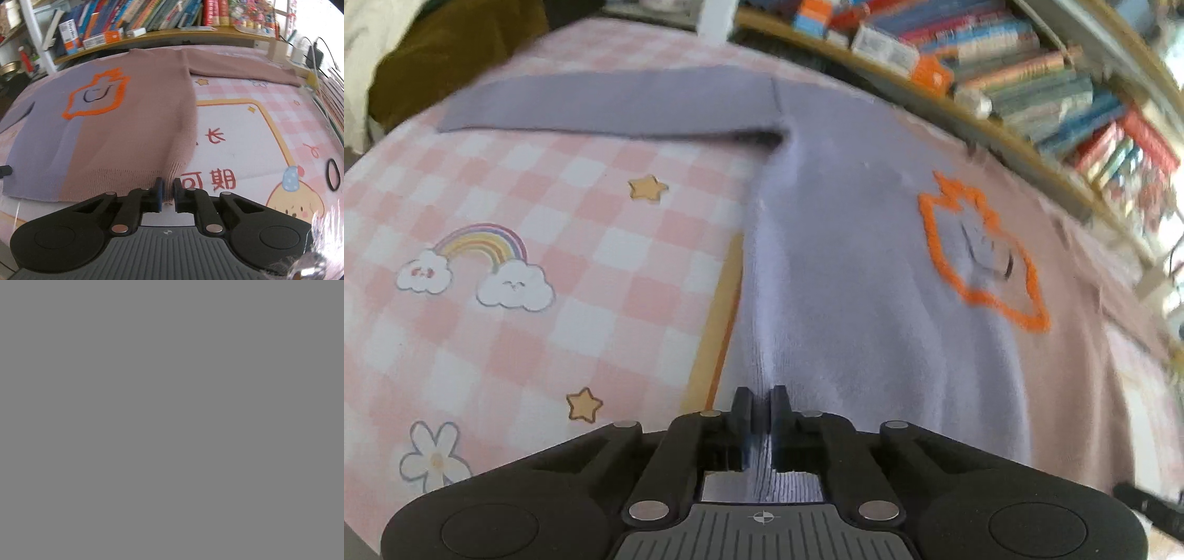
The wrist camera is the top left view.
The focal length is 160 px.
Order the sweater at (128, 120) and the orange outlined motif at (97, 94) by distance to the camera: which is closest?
The sweater
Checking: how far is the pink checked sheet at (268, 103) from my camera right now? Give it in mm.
~236mm
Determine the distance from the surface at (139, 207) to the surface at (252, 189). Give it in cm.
~13.5cm
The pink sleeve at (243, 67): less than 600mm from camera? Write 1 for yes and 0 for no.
1
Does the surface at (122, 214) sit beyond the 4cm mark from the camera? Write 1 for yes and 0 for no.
1
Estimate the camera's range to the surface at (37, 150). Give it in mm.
~218mm
